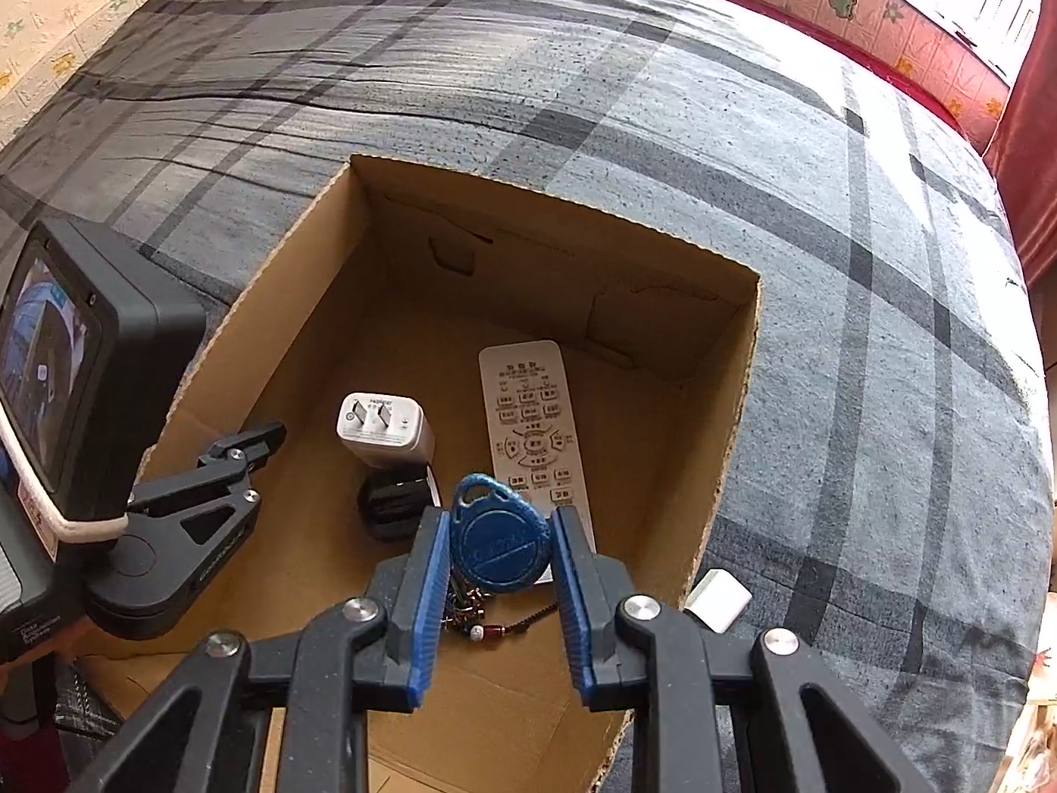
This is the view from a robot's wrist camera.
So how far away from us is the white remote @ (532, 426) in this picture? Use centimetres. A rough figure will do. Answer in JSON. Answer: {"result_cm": 25}
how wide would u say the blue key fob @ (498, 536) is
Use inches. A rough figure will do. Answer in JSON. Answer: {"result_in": 1}
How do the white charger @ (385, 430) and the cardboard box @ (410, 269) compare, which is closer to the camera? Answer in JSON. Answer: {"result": "white charger"}
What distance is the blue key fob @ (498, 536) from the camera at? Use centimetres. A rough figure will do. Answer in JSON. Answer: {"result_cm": 11}
